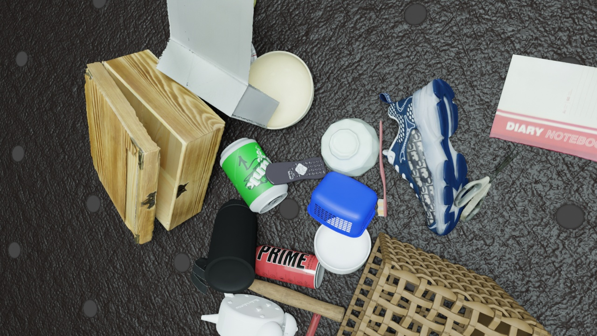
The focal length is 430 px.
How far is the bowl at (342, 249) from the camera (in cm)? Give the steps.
Edges: (313, 247), (371, 247)
Physical size ≈ 10.7 cm
Size in pixels = 371 - 313 = 58 px
Depth = focal length · physical size / size in pixels = 430 · 10.7 / 58 = 79.3 cm
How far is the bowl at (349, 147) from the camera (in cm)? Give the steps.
Edges: (350, 118), (350, 176)
Physical size ≈ 11.1 cm
Size in pixels = 176 - 118 = 58 px
Depth = focal length · physical size / size in pixels = 430 · 11.1 / 58 = 82.3 cm
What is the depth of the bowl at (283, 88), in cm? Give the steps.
Edges: (281, 50), (281, 129)
Physical size ≈ 15.6 cm
Size in pixels = 129 - 50 = 79 px
Depth = focal length · physical size / size in pixels = 430 · 15.6 / 79 = 84.9 cm
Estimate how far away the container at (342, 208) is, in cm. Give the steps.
Edges: (314, 188), (372, 219)
Physical size ≈ 12.0 cm
Size in pixels = √((372 - 314)² + (219 - 188)²) = 66 px
Depth = focal length · physical size / size in pixels = 430 · 12.0 / 66 = 78.2 cm
